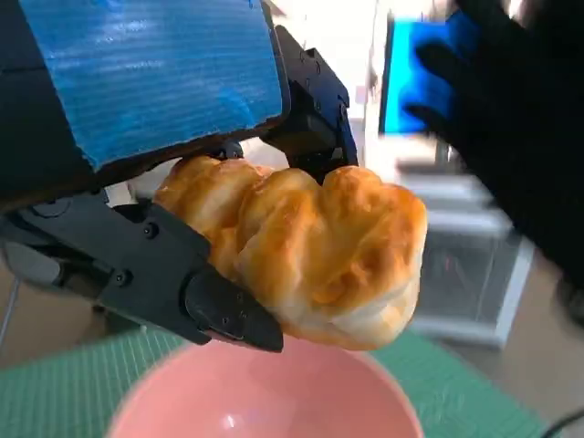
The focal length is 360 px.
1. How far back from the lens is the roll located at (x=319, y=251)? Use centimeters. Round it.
12 cm
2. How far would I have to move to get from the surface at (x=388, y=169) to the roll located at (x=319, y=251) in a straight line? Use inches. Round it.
44 in
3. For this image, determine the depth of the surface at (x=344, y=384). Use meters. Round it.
0.29 m
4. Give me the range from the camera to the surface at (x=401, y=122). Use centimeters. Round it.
114 cm
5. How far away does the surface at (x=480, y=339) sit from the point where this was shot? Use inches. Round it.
59 in
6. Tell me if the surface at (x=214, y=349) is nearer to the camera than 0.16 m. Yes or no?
no
